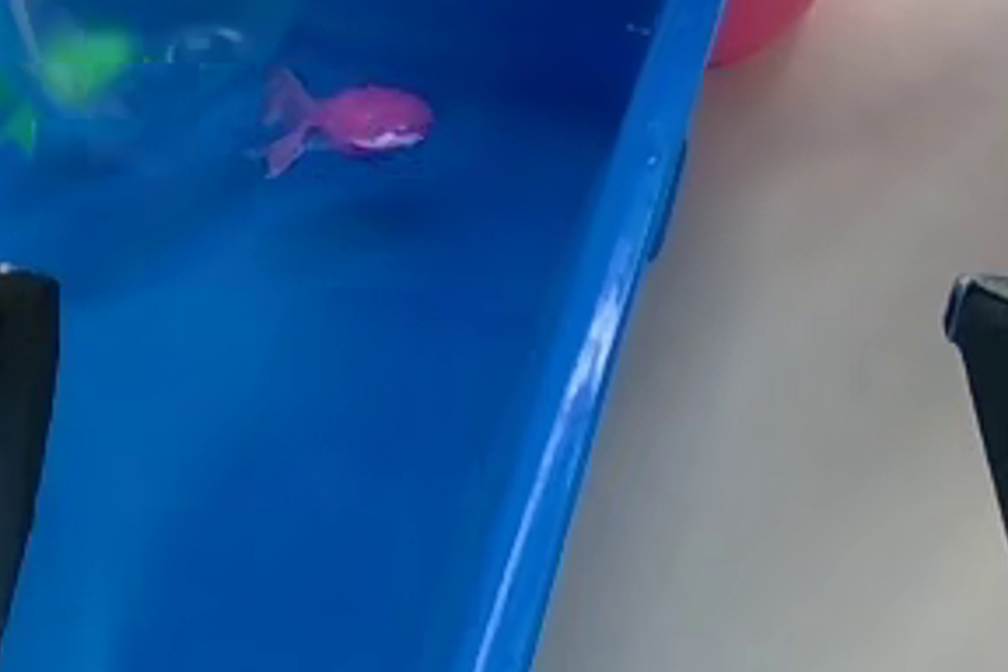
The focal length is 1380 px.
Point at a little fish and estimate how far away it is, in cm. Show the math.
Location: (358, 124)
Edges: (276, 124), (423, 135)
Apparent span = √((423 - 276)² + (135 - 124)²) = 147 px
Actual span ≈ 3.0 cm
Distance from the camera = focal length · actual span / apparent span = 1380 · 3.0 / 147 = 28.2 cm
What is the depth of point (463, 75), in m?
0.280
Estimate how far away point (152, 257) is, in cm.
25.9
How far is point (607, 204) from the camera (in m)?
0.195
